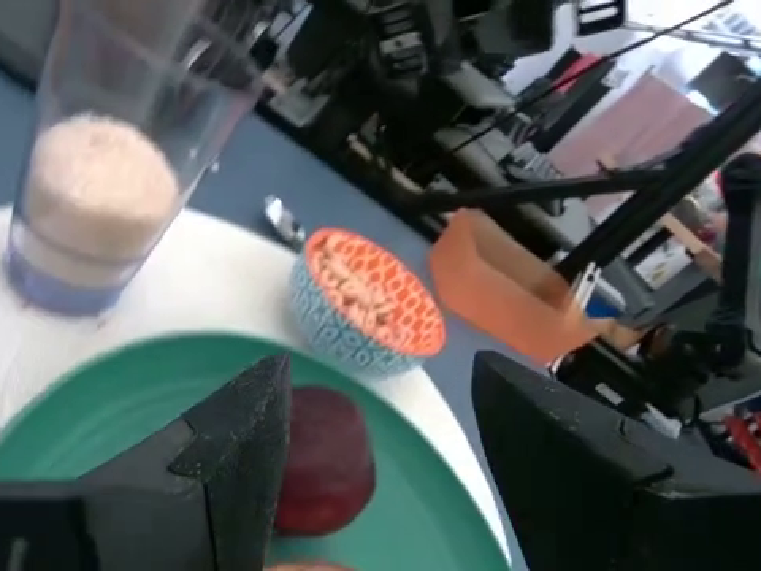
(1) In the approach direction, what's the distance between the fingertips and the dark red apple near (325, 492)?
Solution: Approx. 7 cm.
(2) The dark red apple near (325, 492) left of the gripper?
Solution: yes
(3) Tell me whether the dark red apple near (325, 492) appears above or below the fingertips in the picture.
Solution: Below.
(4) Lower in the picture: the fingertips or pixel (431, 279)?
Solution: The fingertips.
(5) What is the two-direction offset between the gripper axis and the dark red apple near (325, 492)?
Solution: Left by 1 cm and down by 10 cm.
